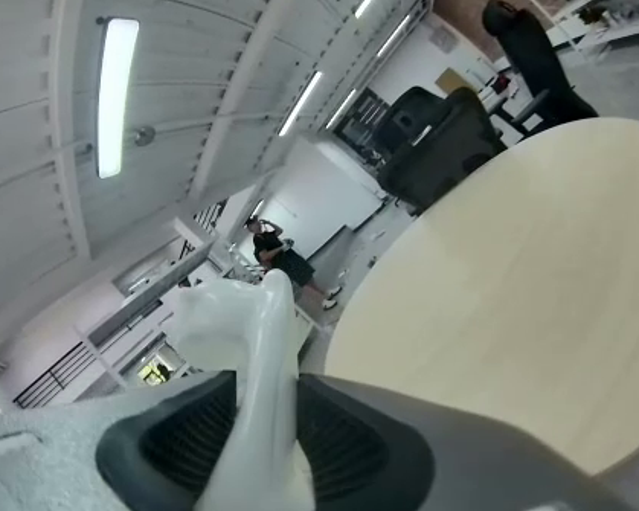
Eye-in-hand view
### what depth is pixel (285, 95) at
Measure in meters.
3.467 meters

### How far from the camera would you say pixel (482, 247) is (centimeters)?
50.9 centimeters

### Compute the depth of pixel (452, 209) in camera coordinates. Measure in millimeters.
771 millimeters

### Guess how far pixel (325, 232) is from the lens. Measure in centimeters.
569.0 centimeters

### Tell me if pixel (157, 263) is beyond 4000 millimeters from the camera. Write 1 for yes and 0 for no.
1

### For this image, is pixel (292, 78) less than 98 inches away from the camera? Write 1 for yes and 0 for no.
0

